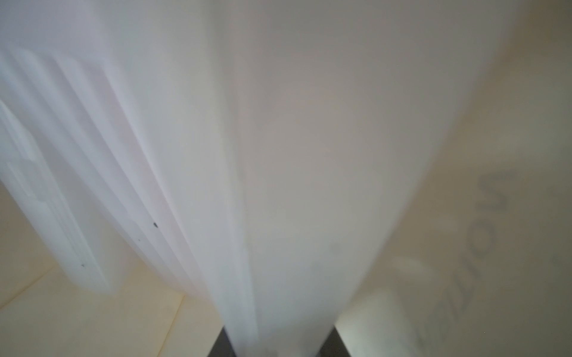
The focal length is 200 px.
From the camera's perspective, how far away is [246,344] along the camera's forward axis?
0.073m

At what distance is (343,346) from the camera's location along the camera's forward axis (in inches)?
2.49

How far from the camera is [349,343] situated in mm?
126

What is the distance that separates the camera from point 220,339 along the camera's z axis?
0.066 meters

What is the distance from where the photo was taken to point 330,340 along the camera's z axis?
66 mm

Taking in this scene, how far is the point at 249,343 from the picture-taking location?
0.072 metres
